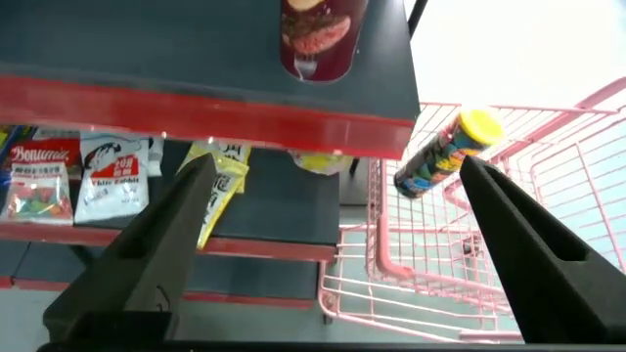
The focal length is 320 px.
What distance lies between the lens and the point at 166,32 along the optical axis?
0.949ft

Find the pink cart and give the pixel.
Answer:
[448,278]

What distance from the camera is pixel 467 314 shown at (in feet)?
3.629

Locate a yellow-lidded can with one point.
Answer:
[445, 155]

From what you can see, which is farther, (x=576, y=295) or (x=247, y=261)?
(x=247, y=261)

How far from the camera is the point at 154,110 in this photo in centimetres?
26.2

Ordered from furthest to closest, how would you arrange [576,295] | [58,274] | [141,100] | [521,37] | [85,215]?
[521,37], [58,274], [85,215], [141,100], [576,295]

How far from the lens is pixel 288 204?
0.674 metres

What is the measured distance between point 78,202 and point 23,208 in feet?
0.315

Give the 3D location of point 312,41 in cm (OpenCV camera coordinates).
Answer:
(0.1, -9.9, 23.5)

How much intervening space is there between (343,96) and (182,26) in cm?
16.3

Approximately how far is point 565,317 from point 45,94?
33.8 centimetres

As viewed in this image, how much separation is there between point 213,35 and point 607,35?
8.875 ft

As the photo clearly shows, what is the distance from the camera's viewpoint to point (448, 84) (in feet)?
5.524

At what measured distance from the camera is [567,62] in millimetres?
1869

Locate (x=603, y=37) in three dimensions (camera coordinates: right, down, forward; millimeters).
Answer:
(1817, -870, 2003)

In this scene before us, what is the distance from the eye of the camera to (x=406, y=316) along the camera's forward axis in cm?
108.2

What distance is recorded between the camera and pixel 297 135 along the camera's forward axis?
0.277 meters

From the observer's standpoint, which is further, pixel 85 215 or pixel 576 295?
pixel 85 215
